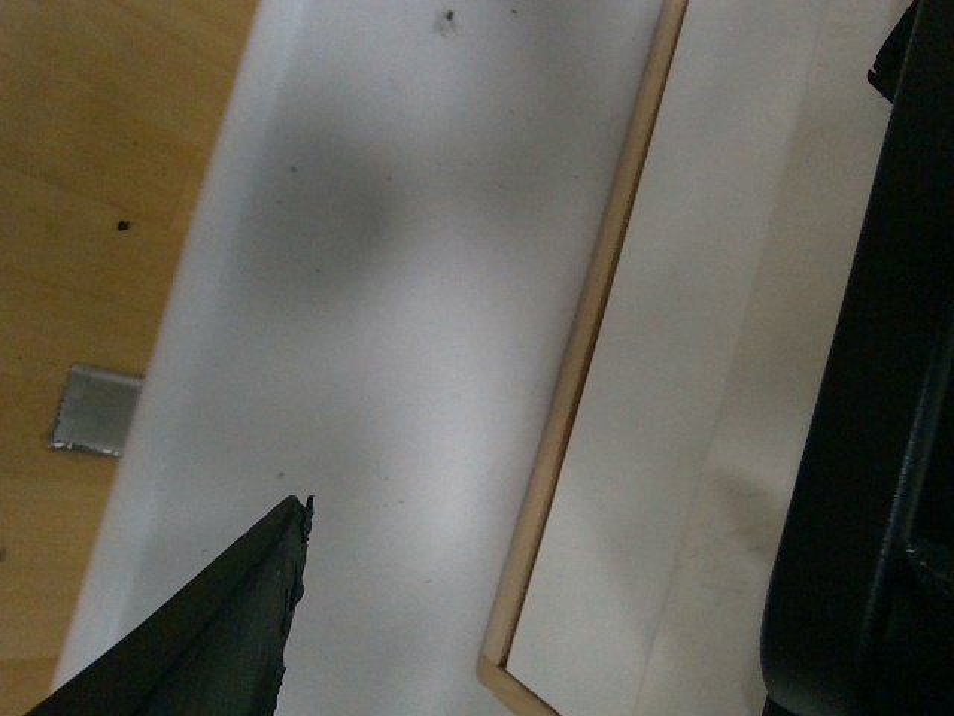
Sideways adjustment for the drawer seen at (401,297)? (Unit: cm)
Left by 3.7 centimeters.
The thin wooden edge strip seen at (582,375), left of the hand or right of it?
Right.
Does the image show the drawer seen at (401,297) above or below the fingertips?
Above.
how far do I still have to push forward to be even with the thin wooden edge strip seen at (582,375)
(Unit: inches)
6.0 inches.
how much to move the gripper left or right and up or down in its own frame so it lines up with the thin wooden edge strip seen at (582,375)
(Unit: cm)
Right by 3.8 centimeters, down by 6.7 centimeters.
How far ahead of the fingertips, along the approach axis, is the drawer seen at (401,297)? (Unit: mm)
130 millimeters.
